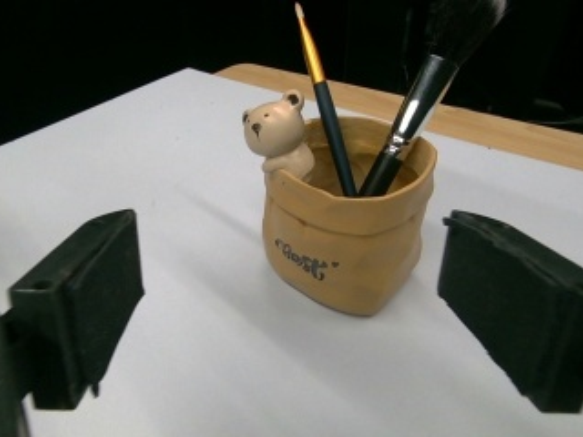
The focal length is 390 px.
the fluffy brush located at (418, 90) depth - 182 mm
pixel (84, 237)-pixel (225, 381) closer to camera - pixel (84, 237)
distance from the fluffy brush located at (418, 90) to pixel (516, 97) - 1616 mm
